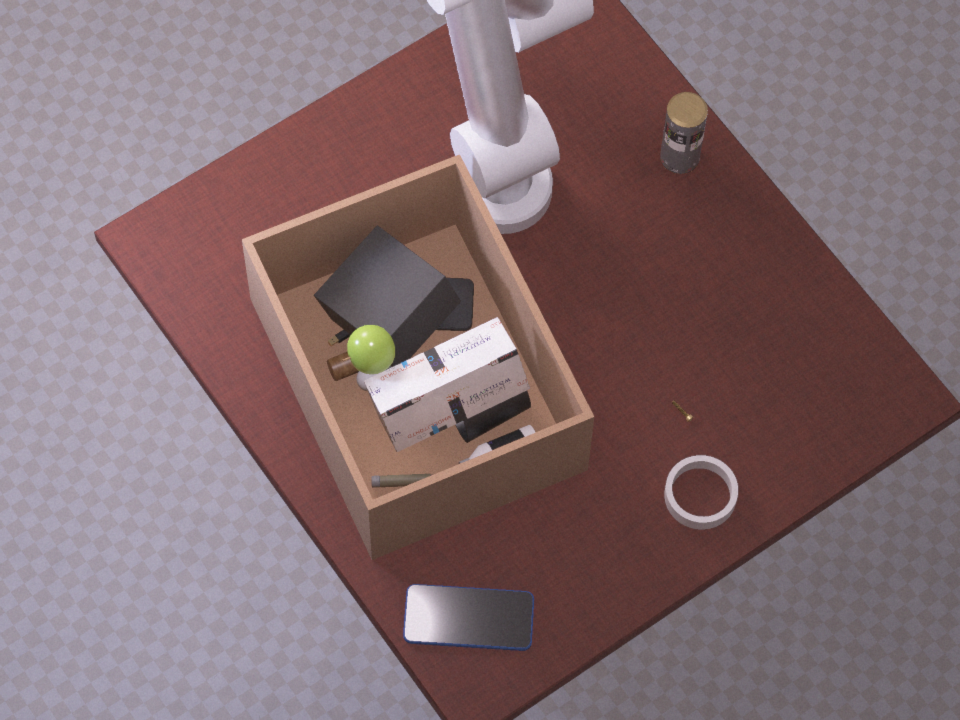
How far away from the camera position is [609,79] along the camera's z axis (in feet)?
12.239

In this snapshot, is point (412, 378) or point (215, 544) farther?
point (215, 544)

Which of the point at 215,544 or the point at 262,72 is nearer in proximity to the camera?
the point at 215,544

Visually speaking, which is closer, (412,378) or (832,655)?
(412,378)

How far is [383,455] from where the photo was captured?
3490 millimetres

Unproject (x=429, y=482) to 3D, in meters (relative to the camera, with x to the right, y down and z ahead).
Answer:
(-0.061, 0.148, 3.295)

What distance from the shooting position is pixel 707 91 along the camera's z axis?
14.989 ft

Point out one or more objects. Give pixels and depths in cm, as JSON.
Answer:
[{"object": "phone", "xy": [468, 617], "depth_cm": 339.4}]

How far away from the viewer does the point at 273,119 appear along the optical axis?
4.537 metres

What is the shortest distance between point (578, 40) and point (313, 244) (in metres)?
0.520

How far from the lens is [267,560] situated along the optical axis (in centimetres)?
420.9

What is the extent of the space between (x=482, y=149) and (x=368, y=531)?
0.516 m

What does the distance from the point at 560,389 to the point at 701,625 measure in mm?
882

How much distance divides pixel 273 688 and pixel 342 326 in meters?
0.816

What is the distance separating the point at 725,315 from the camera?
3.582m

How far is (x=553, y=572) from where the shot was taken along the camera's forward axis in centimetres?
342.9

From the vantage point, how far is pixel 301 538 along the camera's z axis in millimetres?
4225

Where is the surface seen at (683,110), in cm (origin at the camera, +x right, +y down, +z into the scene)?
(26.5, -32.5, 355.7)
